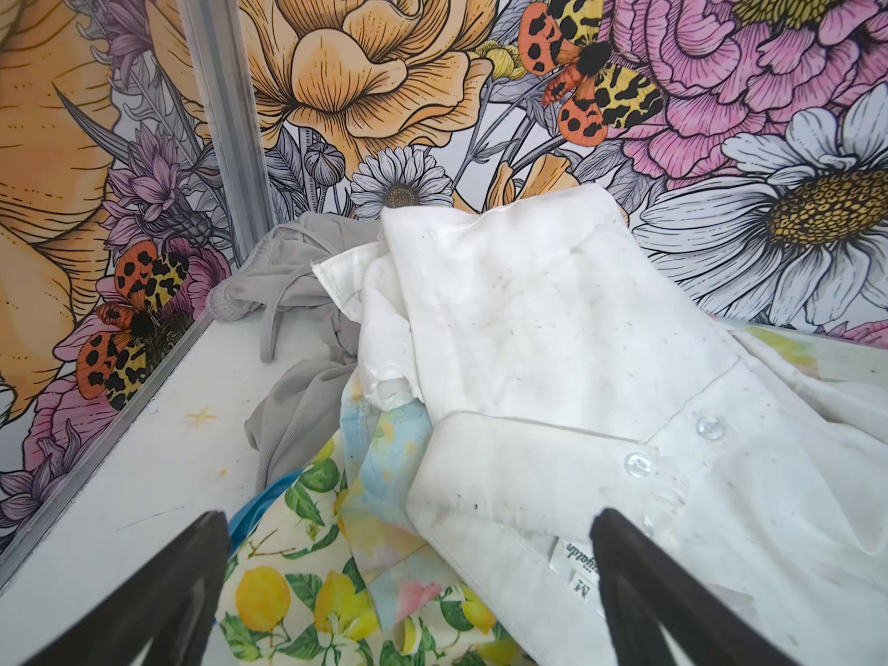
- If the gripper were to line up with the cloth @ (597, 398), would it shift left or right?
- right
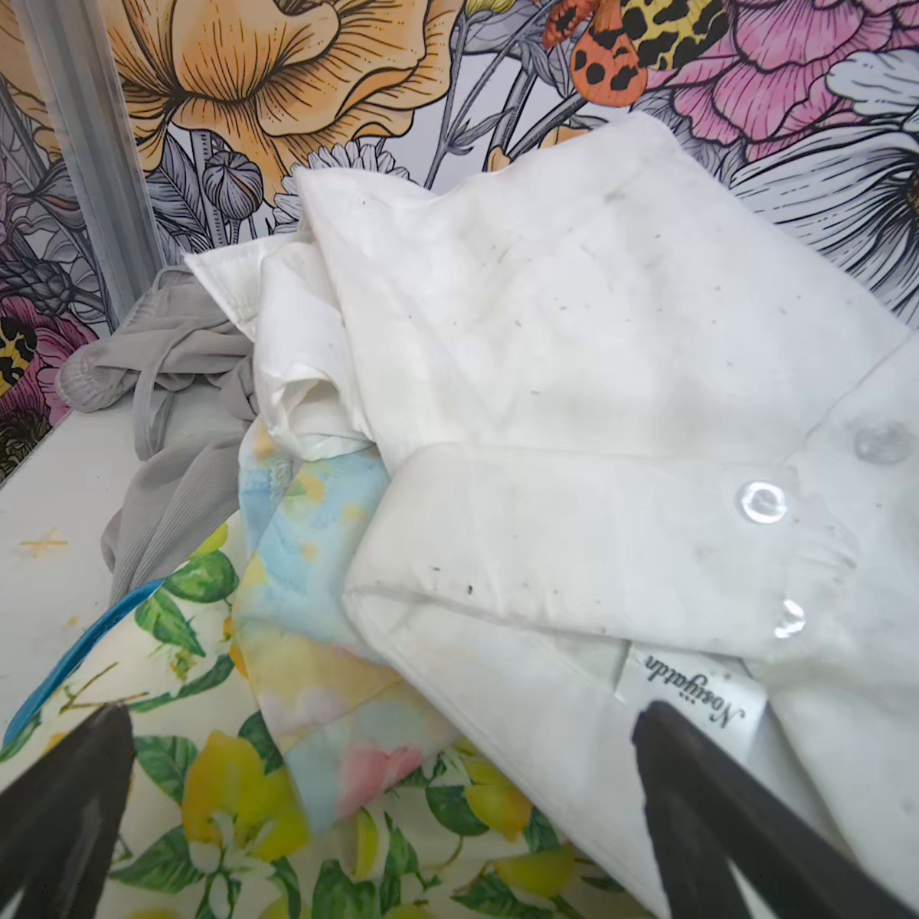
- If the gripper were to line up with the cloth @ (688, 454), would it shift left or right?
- right
